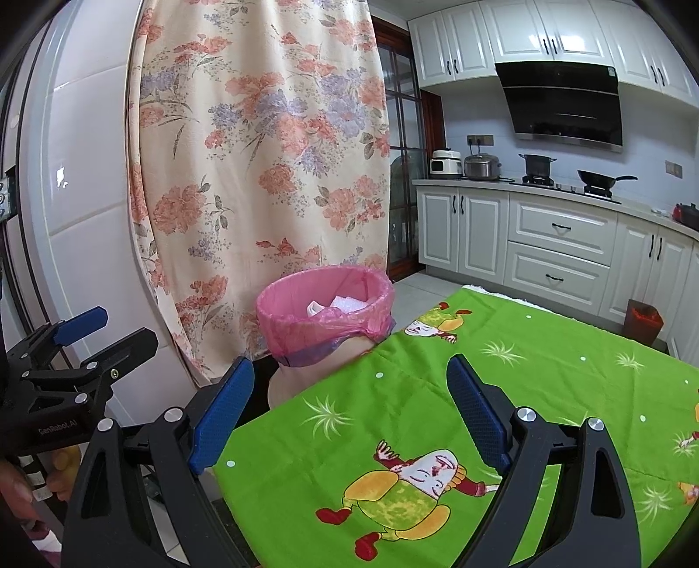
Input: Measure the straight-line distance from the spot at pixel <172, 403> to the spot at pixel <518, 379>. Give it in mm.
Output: 695 mm.
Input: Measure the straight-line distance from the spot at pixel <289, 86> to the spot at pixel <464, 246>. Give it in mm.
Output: 1655 mm.
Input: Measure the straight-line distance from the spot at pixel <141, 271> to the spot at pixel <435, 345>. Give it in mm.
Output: 552 mm.
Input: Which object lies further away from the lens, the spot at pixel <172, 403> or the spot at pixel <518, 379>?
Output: The spot at pixel <172, 403>.
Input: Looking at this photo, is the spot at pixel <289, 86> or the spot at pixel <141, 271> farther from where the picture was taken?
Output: The spot at pixel <289, 86>.
